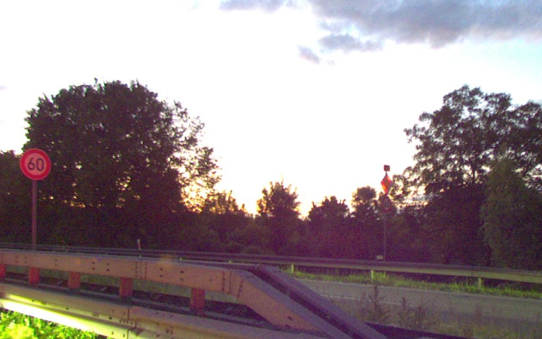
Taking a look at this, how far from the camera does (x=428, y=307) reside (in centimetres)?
1126

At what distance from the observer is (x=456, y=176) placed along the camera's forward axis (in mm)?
30685

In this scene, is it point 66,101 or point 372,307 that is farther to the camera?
point 66,101

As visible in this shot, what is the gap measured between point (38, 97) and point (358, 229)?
2471 centimetres

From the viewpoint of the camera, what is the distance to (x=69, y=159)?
124 ft

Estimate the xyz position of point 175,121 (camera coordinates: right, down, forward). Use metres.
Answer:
(-6.41, -3.10, 37.34)

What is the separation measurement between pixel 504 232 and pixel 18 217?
45940mm

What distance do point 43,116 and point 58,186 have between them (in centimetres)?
508

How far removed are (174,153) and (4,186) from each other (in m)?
22.2

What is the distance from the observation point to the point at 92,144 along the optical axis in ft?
113

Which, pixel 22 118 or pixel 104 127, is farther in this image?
pixel 22 118

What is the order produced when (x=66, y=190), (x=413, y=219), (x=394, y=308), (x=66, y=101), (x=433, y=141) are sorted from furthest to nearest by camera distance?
(x=66, y=101)
(x=66, y=190)
(x=433, y=141)
(x=413, y=219)
(x=394, y=308)

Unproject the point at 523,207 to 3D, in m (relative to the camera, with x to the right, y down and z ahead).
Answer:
(9.40, 1.33, 18.72)

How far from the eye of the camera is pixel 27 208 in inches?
1764

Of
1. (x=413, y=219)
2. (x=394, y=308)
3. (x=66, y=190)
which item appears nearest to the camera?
(x=394, y=308)

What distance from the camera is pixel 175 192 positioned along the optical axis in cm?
3427

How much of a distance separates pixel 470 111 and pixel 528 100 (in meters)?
3.64

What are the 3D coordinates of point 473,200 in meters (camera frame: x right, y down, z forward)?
(12.18, 1.74, 30.55)

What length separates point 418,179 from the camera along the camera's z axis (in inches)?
1471

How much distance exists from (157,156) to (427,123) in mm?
17564

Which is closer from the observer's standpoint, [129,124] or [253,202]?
[129,124]

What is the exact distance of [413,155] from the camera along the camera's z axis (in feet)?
114

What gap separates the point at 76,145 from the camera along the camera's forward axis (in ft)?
117
